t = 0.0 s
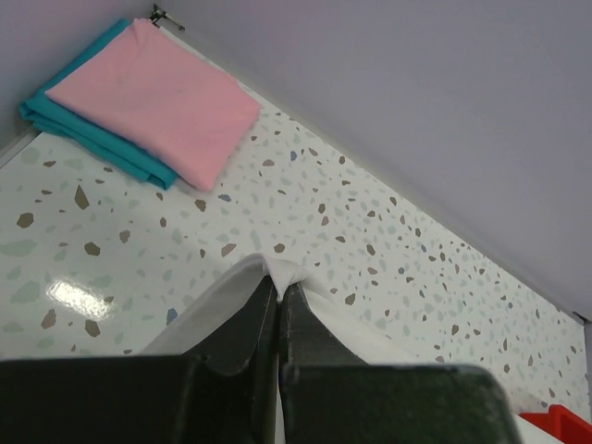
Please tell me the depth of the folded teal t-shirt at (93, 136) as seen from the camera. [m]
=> 0.450 meters
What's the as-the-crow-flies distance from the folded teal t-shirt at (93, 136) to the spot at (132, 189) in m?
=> 0.080 meters
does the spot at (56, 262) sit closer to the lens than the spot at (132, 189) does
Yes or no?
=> Yes
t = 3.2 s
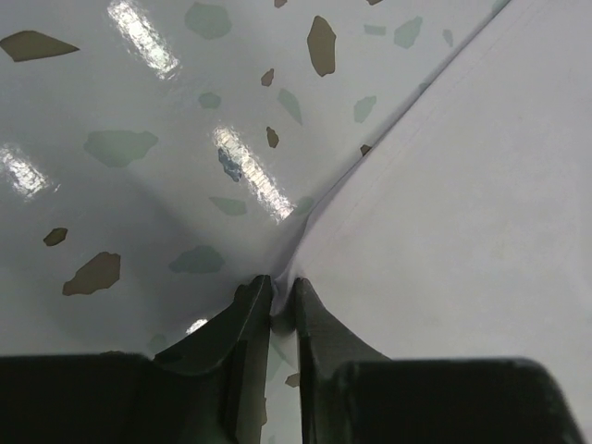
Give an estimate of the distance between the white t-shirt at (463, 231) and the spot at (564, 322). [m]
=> 0.142 meters
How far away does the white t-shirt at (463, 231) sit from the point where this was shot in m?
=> 0.194 meters
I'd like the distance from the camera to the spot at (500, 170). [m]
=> 0.195 meters
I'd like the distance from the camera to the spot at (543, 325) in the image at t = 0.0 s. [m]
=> 0.776 meters
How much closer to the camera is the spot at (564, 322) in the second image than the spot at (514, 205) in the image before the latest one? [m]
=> 0.407 meters
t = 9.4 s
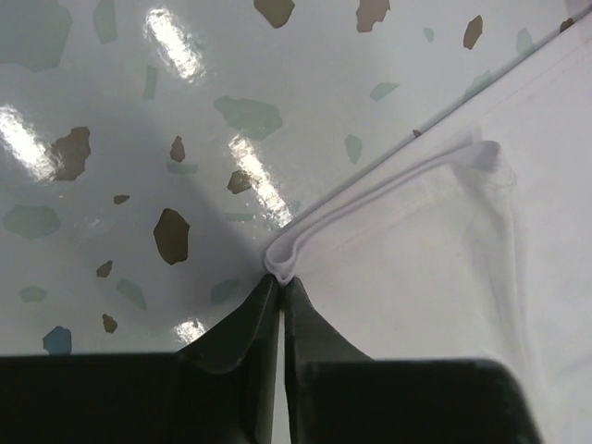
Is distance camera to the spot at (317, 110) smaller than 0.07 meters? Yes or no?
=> No
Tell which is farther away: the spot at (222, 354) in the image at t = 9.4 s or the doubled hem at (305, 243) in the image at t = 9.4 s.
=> The doubled hem at (305, 243) in the image at t = 9.4 s
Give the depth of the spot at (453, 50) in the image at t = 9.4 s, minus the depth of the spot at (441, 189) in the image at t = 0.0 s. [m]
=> -0.550 meters
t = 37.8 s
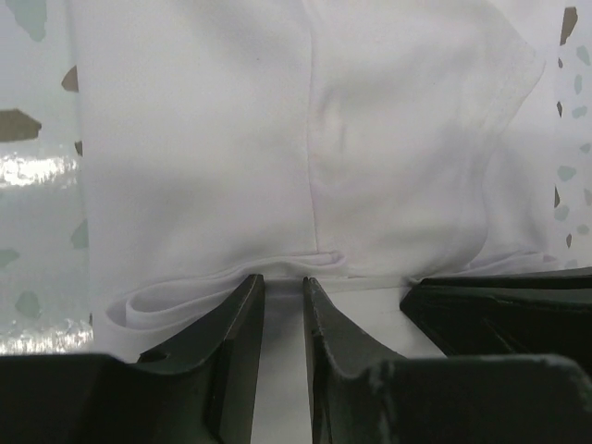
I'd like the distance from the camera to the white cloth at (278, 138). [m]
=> 0.148 meters
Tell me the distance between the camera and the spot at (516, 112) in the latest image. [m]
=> 0.194 meters
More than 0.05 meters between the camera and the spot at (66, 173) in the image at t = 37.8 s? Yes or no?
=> Yes
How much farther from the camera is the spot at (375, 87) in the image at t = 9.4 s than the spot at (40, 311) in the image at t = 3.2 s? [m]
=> 0.026 meters
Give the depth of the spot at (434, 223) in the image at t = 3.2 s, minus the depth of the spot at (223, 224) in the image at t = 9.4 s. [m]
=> 0.046 meters
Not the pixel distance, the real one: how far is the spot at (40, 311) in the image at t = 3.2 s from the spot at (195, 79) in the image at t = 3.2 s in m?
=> 0.093 meters
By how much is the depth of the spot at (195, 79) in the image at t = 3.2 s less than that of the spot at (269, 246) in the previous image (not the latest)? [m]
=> 0.024 meters
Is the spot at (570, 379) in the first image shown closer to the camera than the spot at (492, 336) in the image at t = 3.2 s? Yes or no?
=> No
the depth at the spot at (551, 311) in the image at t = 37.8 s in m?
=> 0.122 meters
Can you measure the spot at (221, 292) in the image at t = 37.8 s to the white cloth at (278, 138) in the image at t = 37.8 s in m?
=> 0.066 meters
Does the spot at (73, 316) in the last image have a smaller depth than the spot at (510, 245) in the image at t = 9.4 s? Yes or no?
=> Yes
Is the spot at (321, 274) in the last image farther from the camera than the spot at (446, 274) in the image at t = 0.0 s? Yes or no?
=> No
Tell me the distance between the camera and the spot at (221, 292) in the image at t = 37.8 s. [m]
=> 0.142 meters
